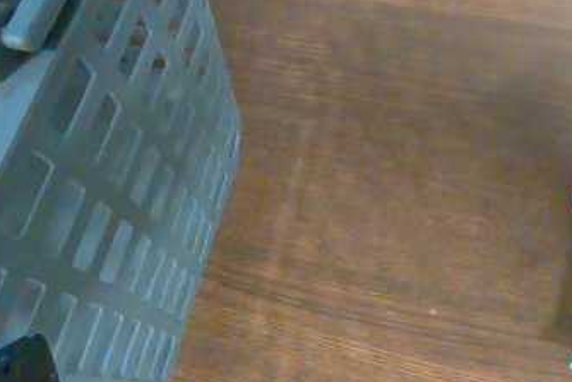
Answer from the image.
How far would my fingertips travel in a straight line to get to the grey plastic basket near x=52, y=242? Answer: About 13.8 centimetres from the grey plastic basket near x=52, y=242.
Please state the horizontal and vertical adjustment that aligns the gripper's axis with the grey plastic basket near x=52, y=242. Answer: In the gripper frame, pointing the fingers straight at the grey plastic basket near x=52, y=242 calls for a shift of 9.8 centimetres left and 3.6 centimetres down.
